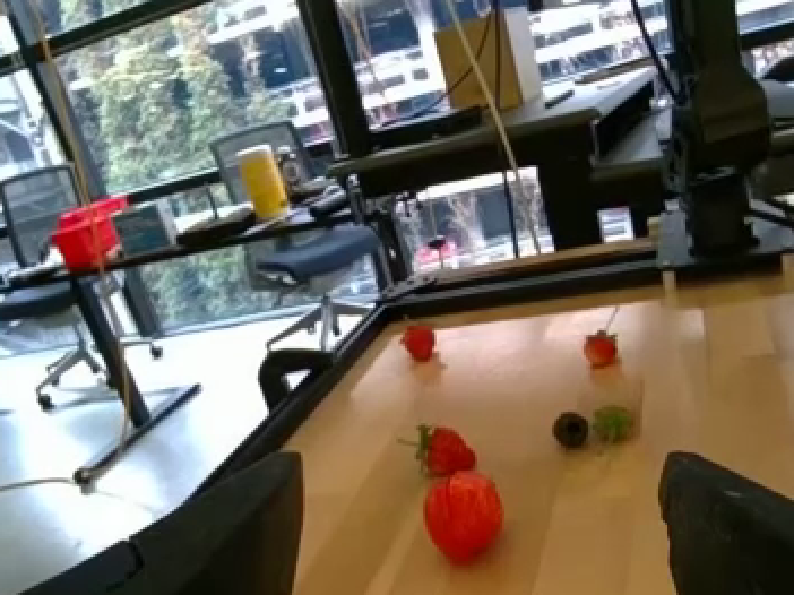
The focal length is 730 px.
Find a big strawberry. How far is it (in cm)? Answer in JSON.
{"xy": [437, 455], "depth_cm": 49.6}
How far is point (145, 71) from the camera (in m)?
3.35
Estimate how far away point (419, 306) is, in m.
0.84
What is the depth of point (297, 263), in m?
2.93
